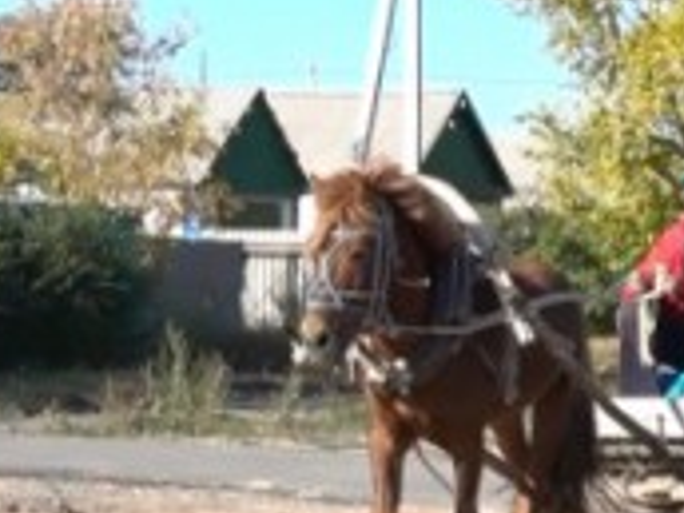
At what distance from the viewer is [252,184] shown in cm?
4984

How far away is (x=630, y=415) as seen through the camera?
38.3 feet

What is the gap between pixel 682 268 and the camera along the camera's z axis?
12.2 m

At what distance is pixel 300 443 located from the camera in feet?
71.5

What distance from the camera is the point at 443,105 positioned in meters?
54.2

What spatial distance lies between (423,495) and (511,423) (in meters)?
6.76

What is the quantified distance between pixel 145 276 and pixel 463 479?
2200 cm

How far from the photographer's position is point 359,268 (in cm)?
968

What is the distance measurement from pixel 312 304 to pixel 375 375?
1.63 ft

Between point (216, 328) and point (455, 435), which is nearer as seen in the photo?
point (455, 435)

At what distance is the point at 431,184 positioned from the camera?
35.4 feet

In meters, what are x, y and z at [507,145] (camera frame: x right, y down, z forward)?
(4.75, -3.21, 70.24)

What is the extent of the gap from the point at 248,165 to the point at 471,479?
39.5 meters

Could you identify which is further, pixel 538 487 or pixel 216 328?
pixel 216 328

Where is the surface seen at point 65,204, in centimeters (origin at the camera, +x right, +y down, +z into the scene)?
(-359, -67, 3165)

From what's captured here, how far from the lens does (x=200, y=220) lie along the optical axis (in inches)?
1731

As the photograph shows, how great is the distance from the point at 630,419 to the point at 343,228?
2.37 metres

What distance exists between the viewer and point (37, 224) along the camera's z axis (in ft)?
101

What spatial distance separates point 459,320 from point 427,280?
22 centimetres

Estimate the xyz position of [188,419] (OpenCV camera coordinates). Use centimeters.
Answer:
(-143, 152, 2287)
